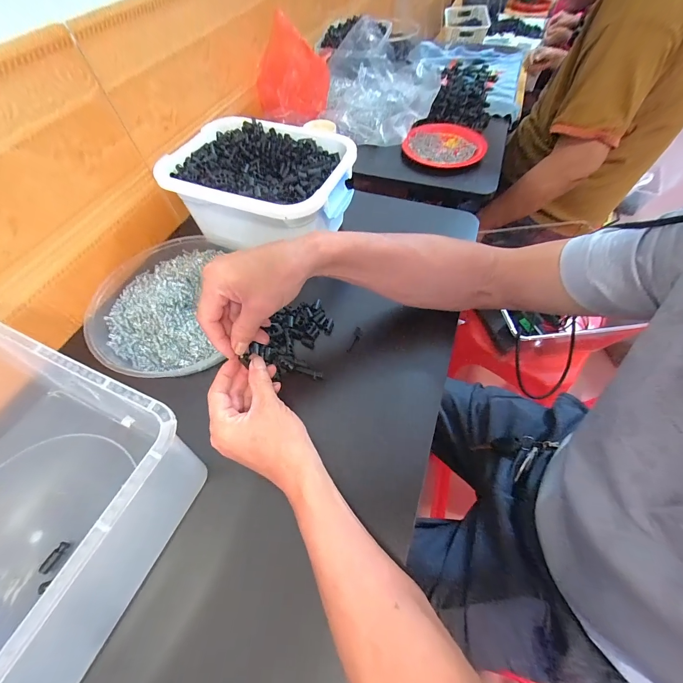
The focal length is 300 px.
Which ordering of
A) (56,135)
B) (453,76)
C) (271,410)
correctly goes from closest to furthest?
1. (271,410)
2. (56,135)
3. (453,76)

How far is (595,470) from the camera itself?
291 mm

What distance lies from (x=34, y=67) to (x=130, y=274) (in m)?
0.229

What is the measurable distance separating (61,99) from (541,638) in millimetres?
830

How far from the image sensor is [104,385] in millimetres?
225

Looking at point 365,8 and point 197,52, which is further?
point 365,8

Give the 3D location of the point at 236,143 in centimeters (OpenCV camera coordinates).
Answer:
(-15.6, -29.4, 44.8)

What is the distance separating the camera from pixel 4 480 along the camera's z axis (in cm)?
32.8

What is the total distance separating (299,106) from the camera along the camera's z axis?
24.58 inches

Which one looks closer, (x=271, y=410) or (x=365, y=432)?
(x=271, y=410)

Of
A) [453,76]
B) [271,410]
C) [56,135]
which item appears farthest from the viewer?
[453,76]

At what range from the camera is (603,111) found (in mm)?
536

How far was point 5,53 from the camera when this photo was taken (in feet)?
0.969

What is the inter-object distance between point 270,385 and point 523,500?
388 millimetres

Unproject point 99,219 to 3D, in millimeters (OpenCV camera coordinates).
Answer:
(-347, -175, 433)

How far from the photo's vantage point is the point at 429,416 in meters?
0.426

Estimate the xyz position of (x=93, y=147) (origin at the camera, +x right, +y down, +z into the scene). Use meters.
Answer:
(-0.324, -0.253, 0.394)

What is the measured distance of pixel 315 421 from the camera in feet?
1.403

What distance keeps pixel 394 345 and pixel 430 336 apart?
0.052 metres

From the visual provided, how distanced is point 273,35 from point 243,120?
0.204 metres

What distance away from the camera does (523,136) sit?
75.3 centimetres

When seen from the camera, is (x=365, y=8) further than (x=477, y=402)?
Yes

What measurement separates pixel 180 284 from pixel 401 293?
288mm
